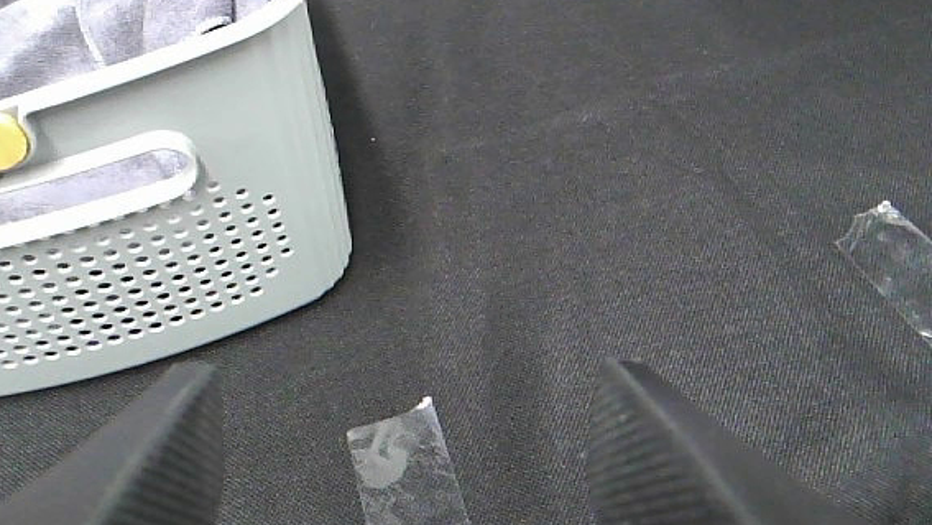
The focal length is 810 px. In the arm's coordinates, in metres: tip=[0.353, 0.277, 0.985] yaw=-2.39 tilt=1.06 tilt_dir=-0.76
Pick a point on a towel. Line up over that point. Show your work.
Towel: pixel (63, 12)
Going straight down, the gripper lands: below the picture
Error right in the picture ≈ -0.211 m
Error up in the picture ≈ 0.340 m
Picture right, in the arm's axes = (cos(yaw), sin(yaw)) = (cos(-2.39), sin(-2.39)) = (-0.731, -0.683)
Picture up, in the arm's axes = (-sin(yaw), cos(yaw)) = (0.683, -0.731)
Move = error right × picture right + error up × picture up = -0.211 × (-0.731, -0.683) + 0.340 × (0.683, -0.731) = (0.386, -0.104) m
Target = tip + move = (0.353, 0.277) + (0.386, -0.104) = (0.739, 0.173) m
Length of the move = √(0.386² + (-0.104)²) = 0.400 m
Lined up to begin with (within 0.02 m)? 0.400 ≥ 0.02, so no
